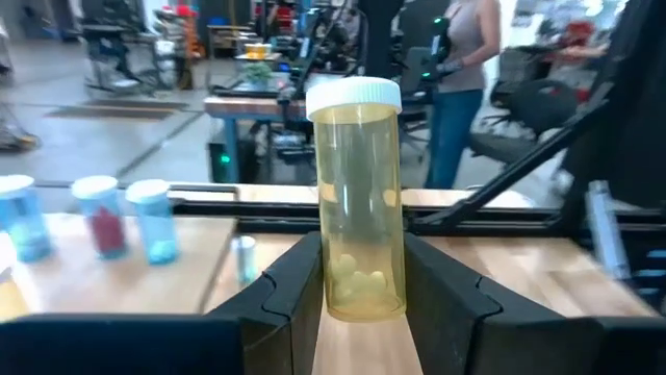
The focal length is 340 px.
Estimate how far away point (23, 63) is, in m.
5.08
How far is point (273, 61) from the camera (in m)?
1.70
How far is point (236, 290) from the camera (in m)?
0.44
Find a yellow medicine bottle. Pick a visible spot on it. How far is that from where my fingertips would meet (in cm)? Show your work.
Where the fingertips would meet: at (366, 249), depth: about 11.0 cm
Yellow medicine bottle: at (357, 198), depth: about 9.4 cm
Forward = object depth - fingertip depth = 9.4 - 11.0 = -1.6 cm
Right of the fingertips: about -0.4 cm
Down from the fingertips: about -1.7 cm
Distance = sqrt(forward^2 + right^2 + down^2) = sqrt((-1.6)^2 + (-0.4)^2 + (-1.7)^2) = 2.4 cm
